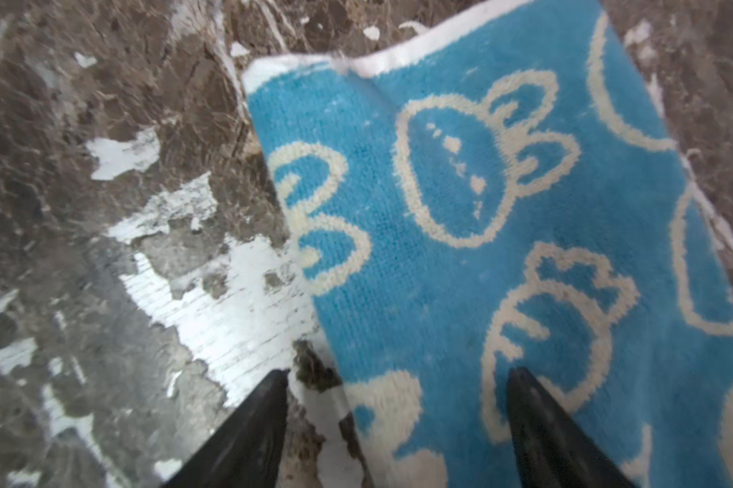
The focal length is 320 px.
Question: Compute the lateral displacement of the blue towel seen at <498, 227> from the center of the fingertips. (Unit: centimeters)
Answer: right by 3.5 cm

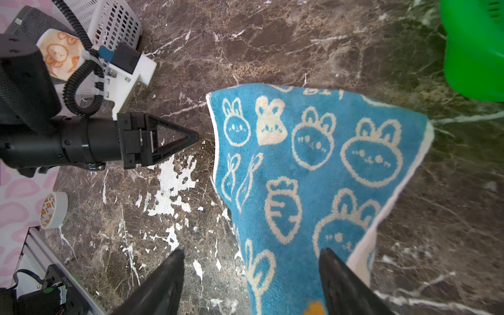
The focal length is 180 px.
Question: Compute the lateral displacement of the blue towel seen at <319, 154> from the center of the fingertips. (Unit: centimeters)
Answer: right by 8.0 cm

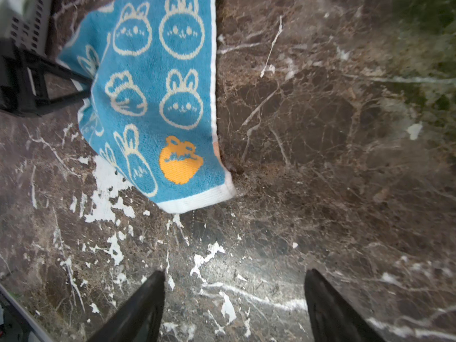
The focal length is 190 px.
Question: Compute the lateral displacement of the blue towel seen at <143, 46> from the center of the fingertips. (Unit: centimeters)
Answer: left by 9.7 cm

